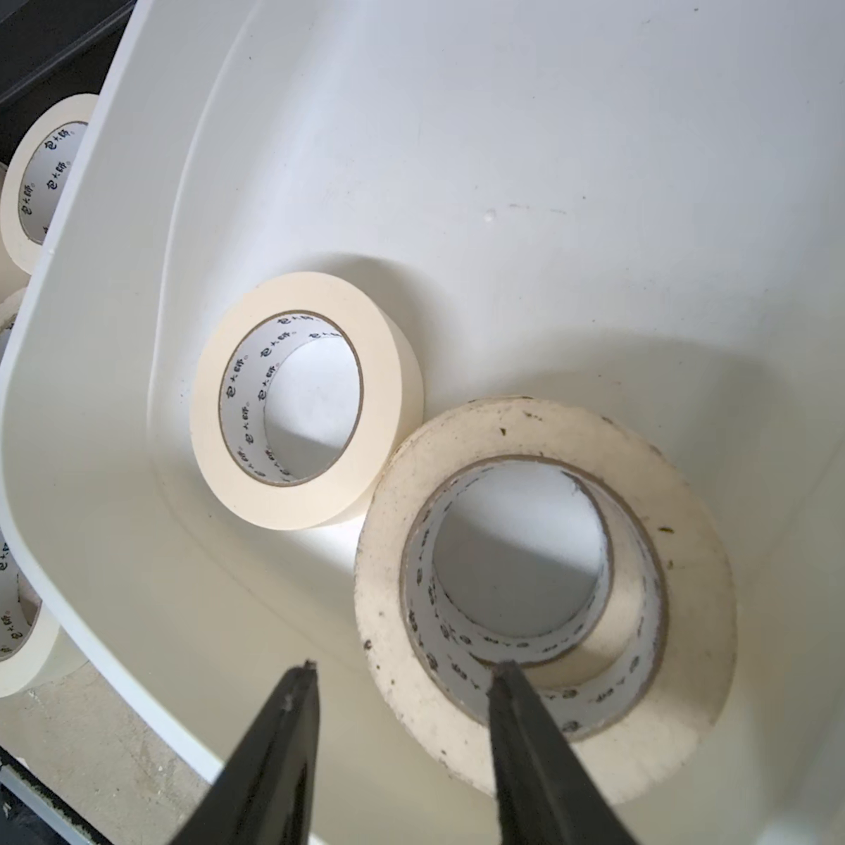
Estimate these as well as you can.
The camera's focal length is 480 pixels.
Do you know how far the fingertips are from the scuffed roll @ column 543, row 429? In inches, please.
3.4 inches.
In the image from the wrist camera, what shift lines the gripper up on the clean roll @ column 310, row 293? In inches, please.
Left: 1.7 inches and up: 1.4 inches.
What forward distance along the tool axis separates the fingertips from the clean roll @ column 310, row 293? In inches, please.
6.7 inches.
